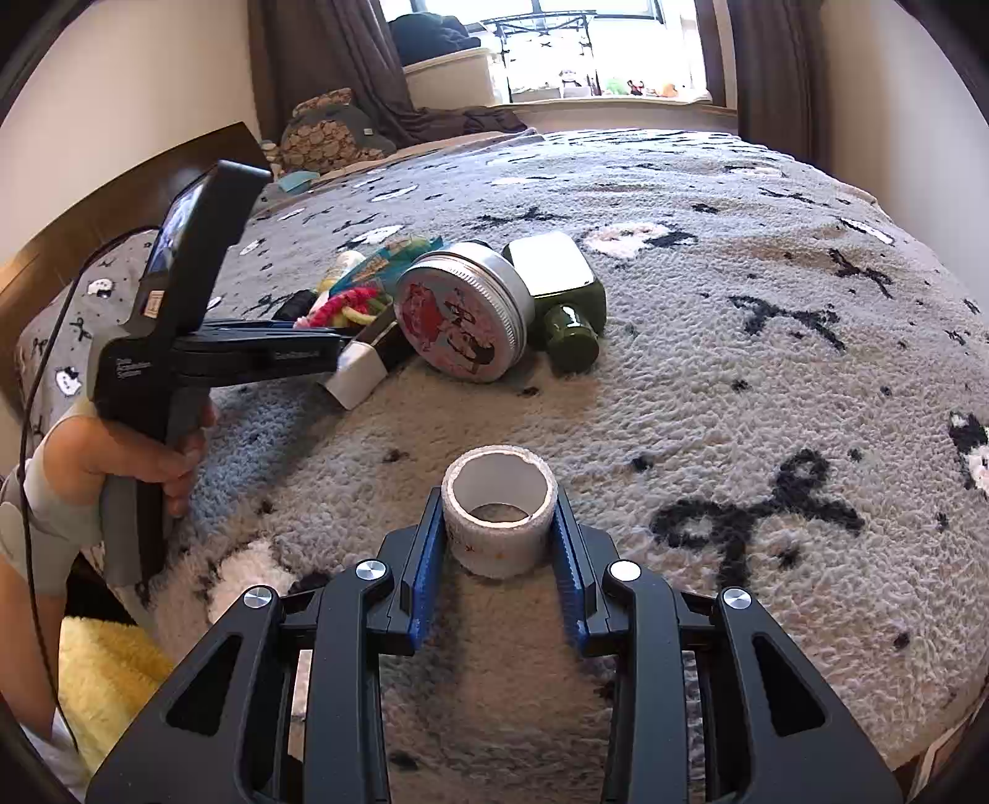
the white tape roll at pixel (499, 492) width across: 3 cm
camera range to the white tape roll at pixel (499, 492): 12 cm
